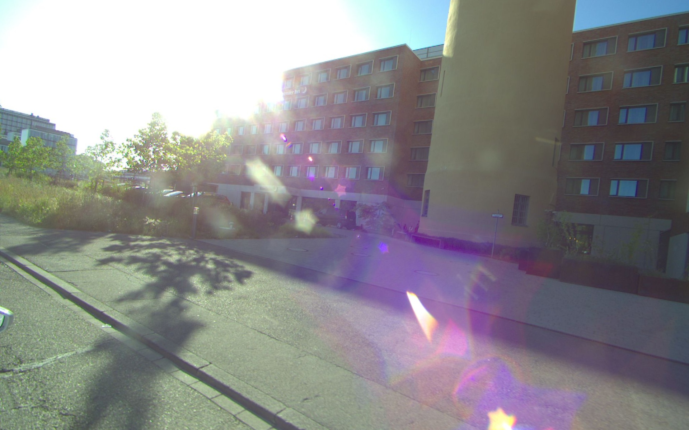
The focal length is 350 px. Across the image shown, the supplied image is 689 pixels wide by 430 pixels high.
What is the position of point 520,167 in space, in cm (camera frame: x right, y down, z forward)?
(1075, -340, 2178)

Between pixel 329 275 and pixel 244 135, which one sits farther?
pixel 244 135

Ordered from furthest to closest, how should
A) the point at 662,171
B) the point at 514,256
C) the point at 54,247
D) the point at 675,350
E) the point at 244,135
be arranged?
the point at 244,135, the point at 662,171, the point at 514,256, the point at 54,247, the point at 675,350

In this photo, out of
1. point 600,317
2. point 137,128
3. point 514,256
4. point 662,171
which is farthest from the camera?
point 662,171

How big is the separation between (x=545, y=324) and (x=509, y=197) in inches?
658

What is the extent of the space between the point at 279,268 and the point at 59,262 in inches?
171

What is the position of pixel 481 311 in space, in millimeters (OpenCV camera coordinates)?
(2715, 1675, 7078)

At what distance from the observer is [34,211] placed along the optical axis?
1124 centimetres

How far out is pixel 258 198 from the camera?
2304 inches

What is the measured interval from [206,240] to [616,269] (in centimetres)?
1343

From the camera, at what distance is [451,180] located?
23.4 metres

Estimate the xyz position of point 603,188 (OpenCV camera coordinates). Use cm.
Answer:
(2234, -305, 3071)

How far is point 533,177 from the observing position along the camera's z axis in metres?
21.9

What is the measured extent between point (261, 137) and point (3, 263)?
48667 mm

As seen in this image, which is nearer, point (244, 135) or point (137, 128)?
point (137, 128)

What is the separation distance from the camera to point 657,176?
28627 millimetres

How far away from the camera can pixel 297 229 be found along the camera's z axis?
57.1ft

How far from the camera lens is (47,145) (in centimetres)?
4201

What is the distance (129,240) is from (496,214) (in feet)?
57.2

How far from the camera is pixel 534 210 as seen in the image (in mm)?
21981

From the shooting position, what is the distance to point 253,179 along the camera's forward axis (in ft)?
174

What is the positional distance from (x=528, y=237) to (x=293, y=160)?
1312 inches
